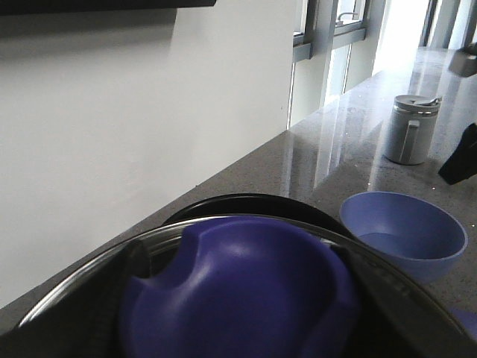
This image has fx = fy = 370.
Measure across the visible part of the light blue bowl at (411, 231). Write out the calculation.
Actual size ≈ 14.6 cm
Edge pixels: (355, 194), (455, 261)
Apparent size = √((455 - 355)² + (261 - 194)²) = 120 px
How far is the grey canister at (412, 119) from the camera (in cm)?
77.2
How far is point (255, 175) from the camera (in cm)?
69.1
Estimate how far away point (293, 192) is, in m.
0.65
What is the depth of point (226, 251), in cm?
10.2
